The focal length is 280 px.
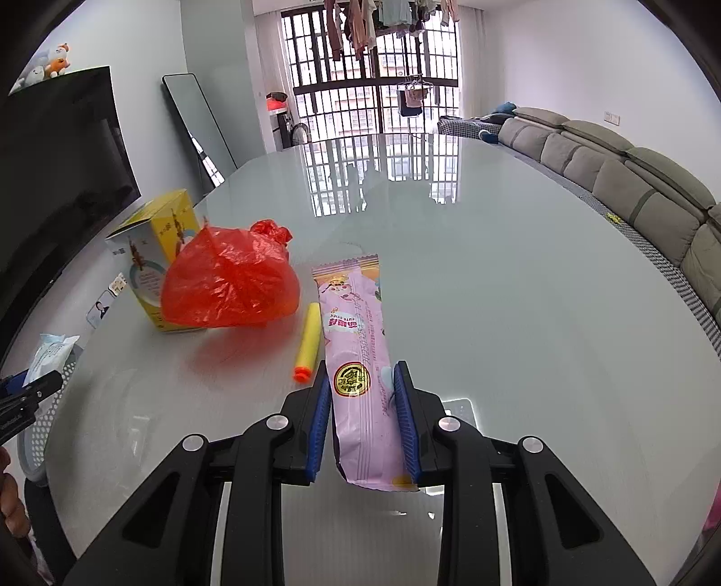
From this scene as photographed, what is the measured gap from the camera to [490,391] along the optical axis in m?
0.167

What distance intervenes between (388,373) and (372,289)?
48 mm

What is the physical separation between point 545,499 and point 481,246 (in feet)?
0.945

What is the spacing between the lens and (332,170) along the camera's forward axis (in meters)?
0.556

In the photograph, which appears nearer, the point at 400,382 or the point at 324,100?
the point at 400,382

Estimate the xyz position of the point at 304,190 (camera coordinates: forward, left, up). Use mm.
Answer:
(473, 104, 216)

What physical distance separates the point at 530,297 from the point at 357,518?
0.750ft

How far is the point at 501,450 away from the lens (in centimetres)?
6.7

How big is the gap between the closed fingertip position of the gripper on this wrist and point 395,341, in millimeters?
81

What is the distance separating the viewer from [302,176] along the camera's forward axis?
548 mm

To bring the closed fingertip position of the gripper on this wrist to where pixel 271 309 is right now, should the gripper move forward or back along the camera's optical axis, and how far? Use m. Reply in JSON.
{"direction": "forward", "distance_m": 0.047}

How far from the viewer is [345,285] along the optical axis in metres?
0.142

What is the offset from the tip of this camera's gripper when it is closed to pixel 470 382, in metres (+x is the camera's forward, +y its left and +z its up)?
(0.045, -0.073, -0.014)

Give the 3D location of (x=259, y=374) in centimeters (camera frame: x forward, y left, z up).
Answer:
(19.4, 7.5, -4.9)

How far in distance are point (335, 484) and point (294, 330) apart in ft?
0.416

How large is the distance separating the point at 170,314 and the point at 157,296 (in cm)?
7.3

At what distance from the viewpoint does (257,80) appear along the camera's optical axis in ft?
5.209

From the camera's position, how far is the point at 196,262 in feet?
0.498

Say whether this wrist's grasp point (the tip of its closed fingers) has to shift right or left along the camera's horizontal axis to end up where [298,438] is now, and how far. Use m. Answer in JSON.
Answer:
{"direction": "left", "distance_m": 0.019}

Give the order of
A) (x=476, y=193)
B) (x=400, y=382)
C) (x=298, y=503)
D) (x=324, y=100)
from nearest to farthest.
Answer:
(x=400, y=382) → (x=298, y=503) → (x=476, y=193) → (x=324, y=100)

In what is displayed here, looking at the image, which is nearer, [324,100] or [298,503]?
[298,503]

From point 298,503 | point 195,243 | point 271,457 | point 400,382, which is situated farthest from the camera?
point 195,243

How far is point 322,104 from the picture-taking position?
3.028m

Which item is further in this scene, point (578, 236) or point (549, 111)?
point (549, 111)

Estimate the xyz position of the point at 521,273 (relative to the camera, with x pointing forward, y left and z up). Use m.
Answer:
(0.251, -0.166, 0.036)

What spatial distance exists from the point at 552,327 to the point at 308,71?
4.097 metres

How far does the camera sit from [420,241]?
30.5 cm
